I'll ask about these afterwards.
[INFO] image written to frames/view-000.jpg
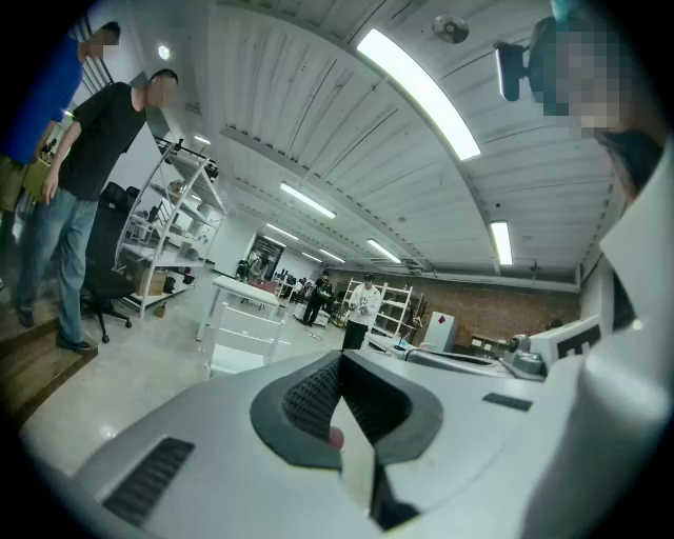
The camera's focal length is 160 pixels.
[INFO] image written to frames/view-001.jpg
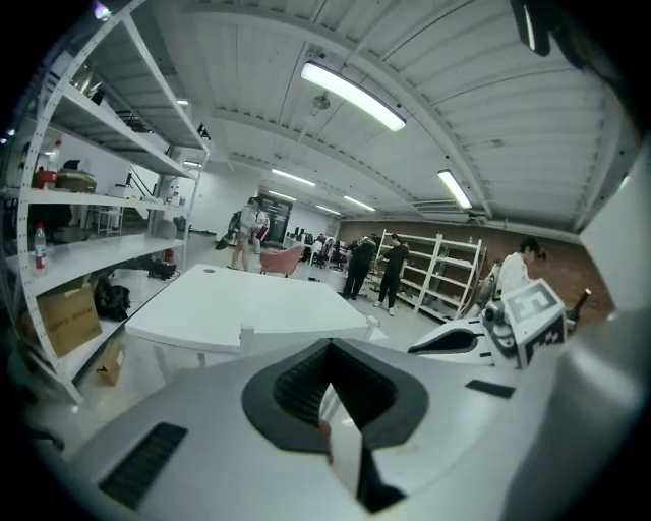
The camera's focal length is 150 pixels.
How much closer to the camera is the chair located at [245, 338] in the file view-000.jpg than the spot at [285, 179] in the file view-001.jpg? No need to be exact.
3.9 meters
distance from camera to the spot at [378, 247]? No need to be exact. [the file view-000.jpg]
3.8 meters
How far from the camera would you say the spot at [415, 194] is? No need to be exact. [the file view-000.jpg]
2.2 meters
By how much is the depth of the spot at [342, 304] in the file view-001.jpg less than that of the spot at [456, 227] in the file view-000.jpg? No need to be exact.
1.6 meters
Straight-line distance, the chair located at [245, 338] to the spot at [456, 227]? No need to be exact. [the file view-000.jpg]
3.3 meters
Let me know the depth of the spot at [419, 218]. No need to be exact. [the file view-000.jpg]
2.7 meters
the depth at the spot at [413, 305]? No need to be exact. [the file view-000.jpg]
4.4 meters
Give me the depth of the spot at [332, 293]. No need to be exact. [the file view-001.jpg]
0.9 meters
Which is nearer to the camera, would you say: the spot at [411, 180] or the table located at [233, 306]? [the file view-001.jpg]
the table located at [233, 306]
